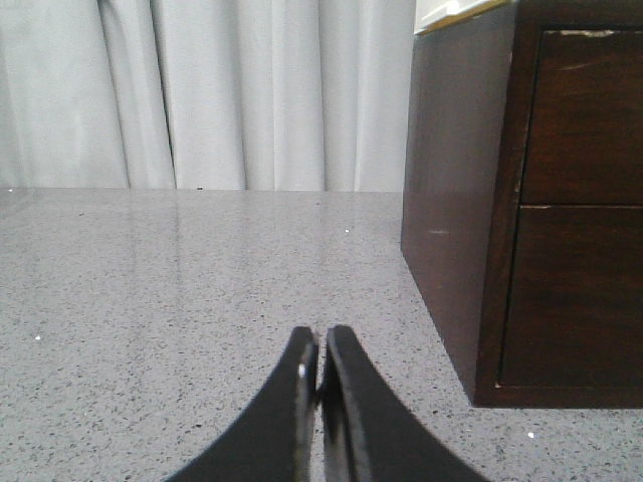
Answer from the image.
> Would the drawer @ (575, 318) remain out ahead of the end effector after it moves 0.073 m forward?
Yes.
> Which side of the fingers is the drawer @ (575, 318) on, and how far over? Answer in m. Tell me briefly.
Estimate: 0.132 m to the right.
